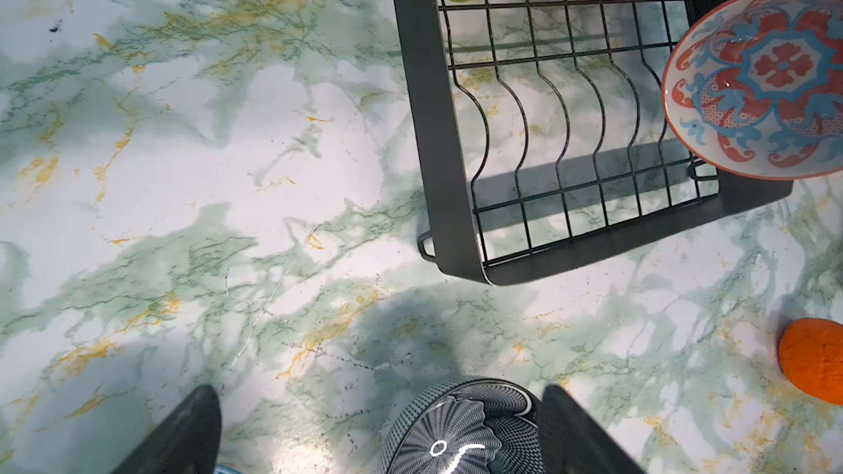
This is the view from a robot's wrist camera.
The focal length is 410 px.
Which way should the dish rack at pixel 560,176 slide to reach the farther side edge of the photo, left or right?
[A] left [B] right
A

Pulling the floral bowl at pixel 778,105 to centre it in the picture: is the trailing edge its right or left side?
[A] left [B] right
B

